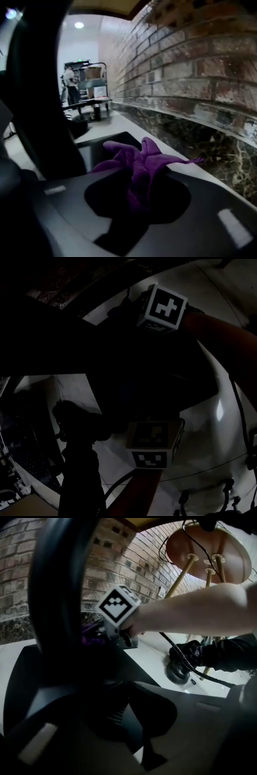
Prompt: For this image, is the surface at (188,134) less than 140 millimetres away from the camera?
Response: No.

Prompt: how far the surface at (183,87) from the surface at (91,128)
Response: 560 millimetres.

Prompt: Tell me the distance from the viewpoint to the surface at (191,71).
Response: 134 millimetres.

Prompt: hey which is further back, the surface at (163,95) or the surface at (183,87)
Response: The surface at (163,95).

